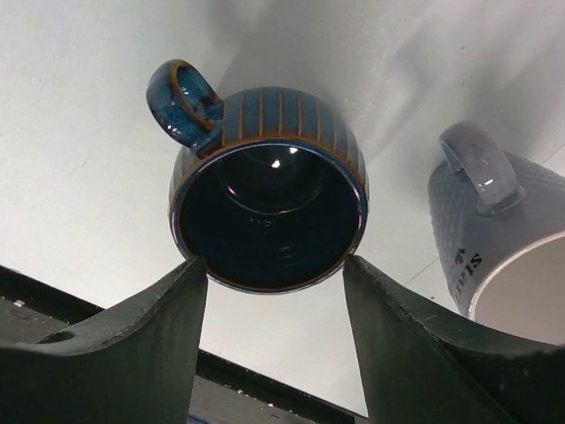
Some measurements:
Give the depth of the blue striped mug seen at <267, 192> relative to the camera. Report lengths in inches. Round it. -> 8
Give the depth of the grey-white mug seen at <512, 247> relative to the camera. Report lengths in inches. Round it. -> 5
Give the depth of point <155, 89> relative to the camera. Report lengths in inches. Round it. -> 5
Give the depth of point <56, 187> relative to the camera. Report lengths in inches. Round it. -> 8
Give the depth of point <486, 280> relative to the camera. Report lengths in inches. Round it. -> 5
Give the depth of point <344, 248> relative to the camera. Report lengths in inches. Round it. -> 6
